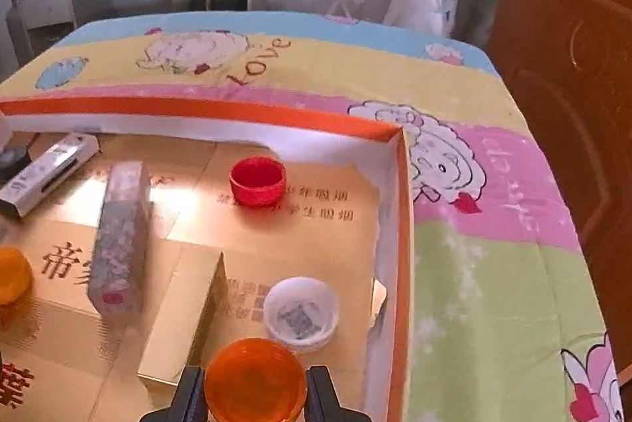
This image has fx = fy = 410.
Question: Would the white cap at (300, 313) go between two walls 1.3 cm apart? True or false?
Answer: False

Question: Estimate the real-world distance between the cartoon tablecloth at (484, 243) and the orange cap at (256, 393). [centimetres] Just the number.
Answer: 16.4

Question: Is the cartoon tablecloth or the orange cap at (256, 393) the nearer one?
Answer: orange cap

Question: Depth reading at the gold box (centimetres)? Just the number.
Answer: 15.2

